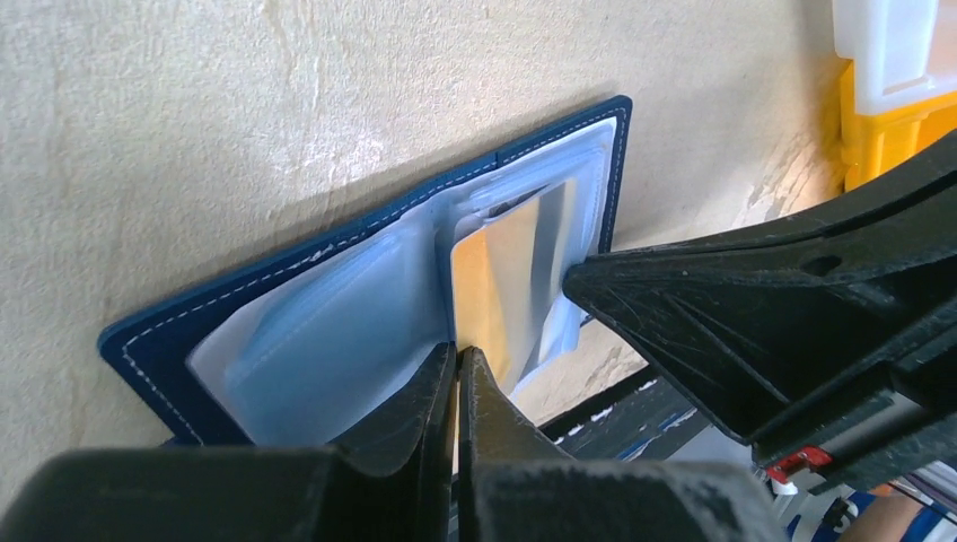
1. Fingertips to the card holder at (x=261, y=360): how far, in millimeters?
56 millimeters
